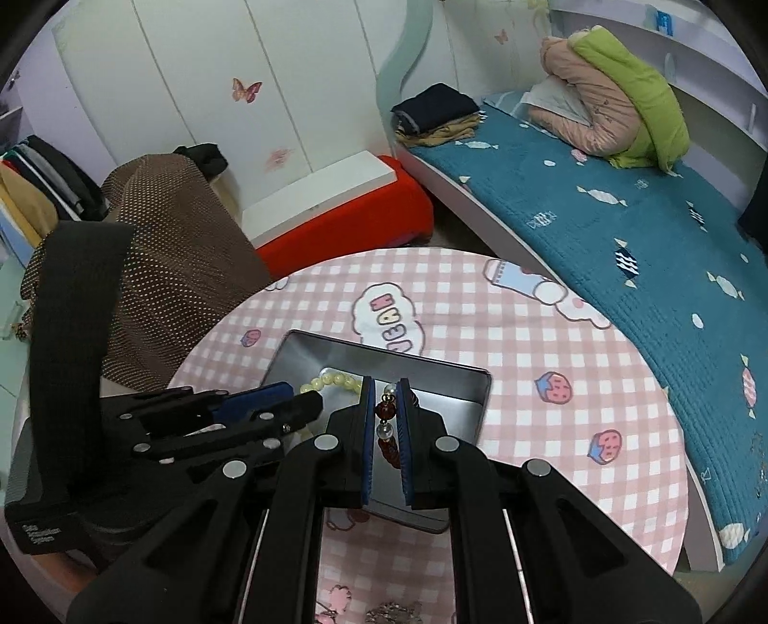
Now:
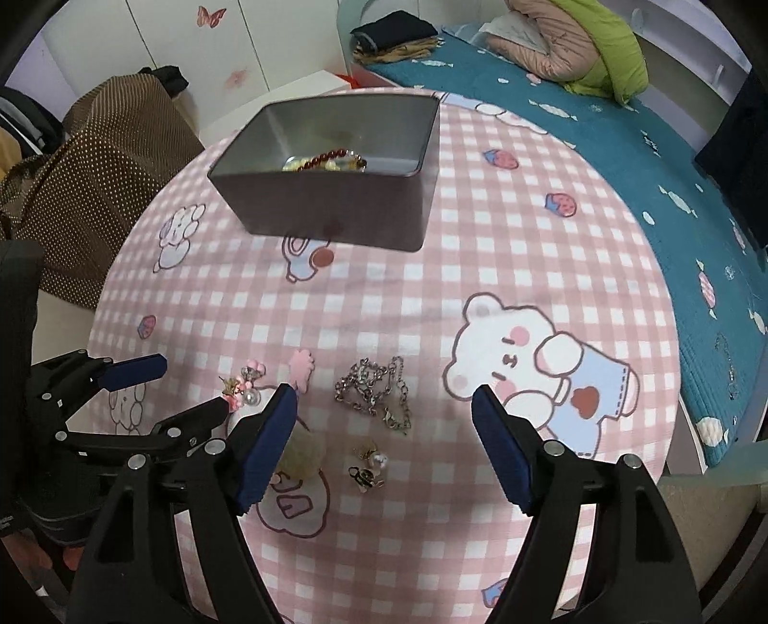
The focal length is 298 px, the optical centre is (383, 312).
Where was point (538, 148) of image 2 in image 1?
[597, 358]
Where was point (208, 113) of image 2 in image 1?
[250, 193]
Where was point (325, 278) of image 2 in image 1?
[362, 534]
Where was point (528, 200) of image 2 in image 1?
[571, 451]
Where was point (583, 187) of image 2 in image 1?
[635, 411]
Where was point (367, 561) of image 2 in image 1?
out of view
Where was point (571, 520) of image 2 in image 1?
on the gripper
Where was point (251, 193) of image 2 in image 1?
hidden
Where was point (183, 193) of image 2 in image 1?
[215, 368]
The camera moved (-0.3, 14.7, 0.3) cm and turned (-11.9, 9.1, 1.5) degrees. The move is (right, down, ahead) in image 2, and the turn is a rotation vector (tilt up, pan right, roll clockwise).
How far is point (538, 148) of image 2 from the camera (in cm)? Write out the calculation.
Same point in image 1: (597, 358)
Lens distortion: too large to triangulate
Depth by eye ≈ 22.5 cm
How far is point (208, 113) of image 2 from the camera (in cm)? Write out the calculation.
Same point in image 1: (250, 193)
Lens distortion: too large to triangulate
Depth by eye ≈ 90.6 cm
